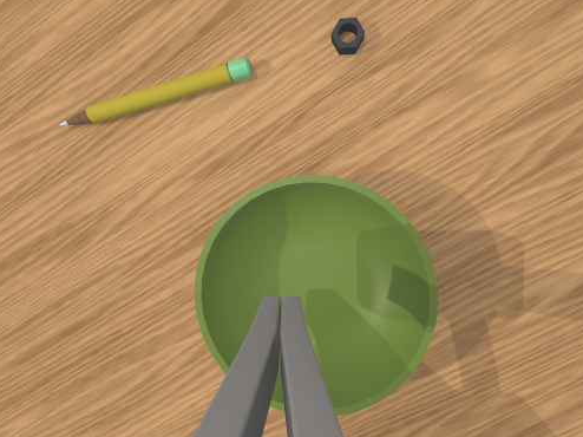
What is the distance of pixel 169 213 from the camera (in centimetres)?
16.2

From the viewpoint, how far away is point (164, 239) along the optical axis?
16.3cm

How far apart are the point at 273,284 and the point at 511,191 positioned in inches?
4.52

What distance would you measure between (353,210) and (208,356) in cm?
10.4

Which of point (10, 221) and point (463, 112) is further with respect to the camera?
point (10, 221)

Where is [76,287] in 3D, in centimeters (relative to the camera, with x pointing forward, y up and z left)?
(17.1, -3.7, 11.5)

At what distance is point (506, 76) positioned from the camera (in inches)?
5.45

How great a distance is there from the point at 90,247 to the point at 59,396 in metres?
0.084

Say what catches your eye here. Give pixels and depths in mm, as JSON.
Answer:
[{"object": "pen", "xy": [164, 92], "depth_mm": 153}, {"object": "bowl", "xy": [334, 275], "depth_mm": 147}, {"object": "nut", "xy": [347, 27], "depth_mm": 145}]

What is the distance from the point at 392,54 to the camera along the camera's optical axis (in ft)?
0.476

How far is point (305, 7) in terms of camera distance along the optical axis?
150 mm

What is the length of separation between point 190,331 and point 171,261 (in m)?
0.037

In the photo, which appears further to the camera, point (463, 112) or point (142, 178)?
point (142, 178)

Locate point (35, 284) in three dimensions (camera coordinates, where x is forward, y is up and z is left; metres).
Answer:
(0.174, -0.036, 0.139)

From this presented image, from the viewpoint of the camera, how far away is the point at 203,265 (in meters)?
0.131

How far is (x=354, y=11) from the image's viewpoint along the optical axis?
5.79 inches

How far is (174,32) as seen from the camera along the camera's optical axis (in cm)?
16.0
